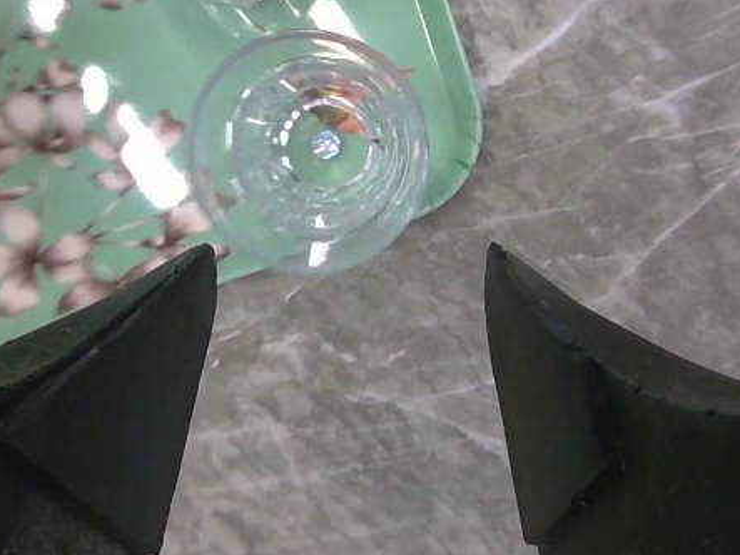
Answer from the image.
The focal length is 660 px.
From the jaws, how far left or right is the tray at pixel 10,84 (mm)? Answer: left by 170mm
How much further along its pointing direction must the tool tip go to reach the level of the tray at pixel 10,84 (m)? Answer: 0.156m
